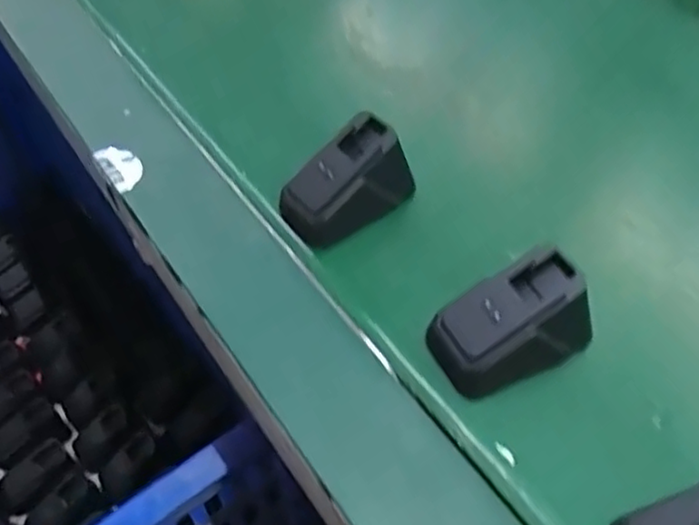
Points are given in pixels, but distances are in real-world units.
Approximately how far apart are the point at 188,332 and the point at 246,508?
21.8 centimetres

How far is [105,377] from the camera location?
687 millimetres

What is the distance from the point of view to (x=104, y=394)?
68.1 centimetres

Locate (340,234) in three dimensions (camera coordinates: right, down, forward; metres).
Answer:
(-0.004, -0.014, 0.347)

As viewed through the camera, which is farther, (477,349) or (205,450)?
(205,450)

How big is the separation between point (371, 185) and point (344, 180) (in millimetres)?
14

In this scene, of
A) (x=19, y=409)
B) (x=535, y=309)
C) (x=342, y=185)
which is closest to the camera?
(x=535, y=309)

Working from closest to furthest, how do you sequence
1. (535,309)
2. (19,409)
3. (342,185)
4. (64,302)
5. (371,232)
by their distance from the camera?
(535,309), (342,185), (19,409), (64,302), (371,232)

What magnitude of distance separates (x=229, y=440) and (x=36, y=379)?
1.416ft

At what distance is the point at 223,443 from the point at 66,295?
0.437 m

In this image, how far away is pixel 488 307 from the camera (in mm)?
285

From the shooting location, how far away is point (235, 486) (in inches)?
17.34

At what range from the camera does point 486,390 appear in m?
0.295

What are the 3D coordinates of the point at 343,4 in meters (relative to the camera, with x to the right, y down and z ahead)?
(-0.013, -0.584, 1.532)

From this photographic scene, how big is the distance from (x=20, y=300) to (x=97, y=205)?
14.2 centimetres

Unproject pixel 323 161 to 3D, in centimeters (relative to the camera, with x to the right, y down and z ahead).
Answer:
(-1.3, -5.1, 34.2)

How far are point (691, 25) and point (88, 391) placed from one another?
0.696 metres

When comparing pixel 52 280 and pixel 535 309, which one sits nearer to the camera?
pixel 535 309

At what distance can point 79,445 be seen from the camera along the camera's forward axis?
0.646 meters

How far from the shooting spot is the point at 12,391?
2.257ft

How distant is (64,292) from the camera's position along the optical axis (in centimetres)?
73.4

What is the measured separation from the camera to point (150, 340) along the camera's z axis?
688mm

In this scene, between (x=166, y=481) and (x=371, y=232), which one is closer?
(x=166, y=481)
